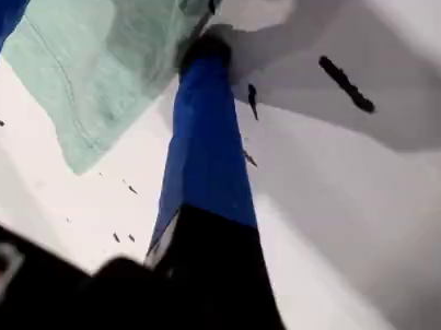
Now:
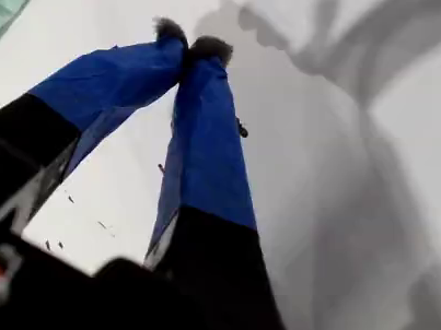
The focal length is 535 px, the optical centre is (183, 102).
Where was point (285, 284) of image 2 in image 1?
out of view
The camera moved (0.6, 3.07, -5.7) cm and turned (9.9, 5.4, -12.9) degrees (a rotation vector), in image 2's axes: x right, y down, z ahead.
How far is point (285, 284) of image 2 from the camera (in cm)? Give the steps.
Same point in image 1: out of view, so can't triangulate
Depth by eye ≈ 17.7 cm
